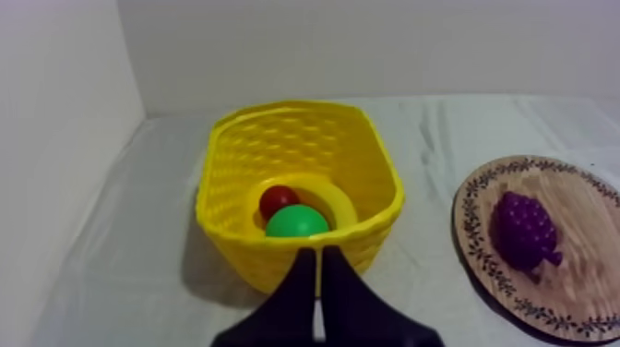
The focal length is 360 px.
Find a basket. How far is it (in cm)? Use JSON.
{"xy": [304, 145], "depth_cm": 47.8}
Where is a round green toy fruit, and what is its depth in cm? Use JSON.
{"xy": [298, 221], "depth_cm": 35.3}
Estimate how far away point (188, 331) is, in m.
0.331
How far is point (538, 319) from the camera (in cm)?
28.6
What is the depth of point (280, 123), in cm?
46.5
